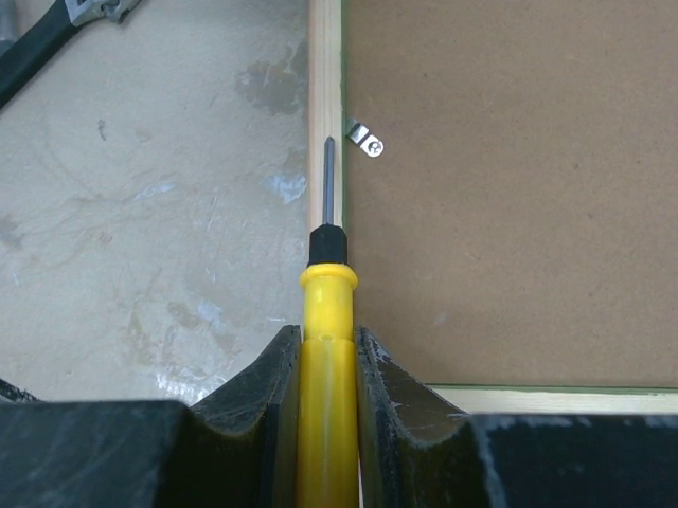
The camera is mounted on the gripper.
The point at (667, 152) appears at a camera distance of 17.1 centimeters.
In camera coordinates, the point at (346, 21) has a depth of 21.1 centimeters.
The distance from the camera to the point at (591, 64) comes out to 18.2 centimeters.
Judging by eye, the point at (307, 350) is 12.7 centimeters from the camera.
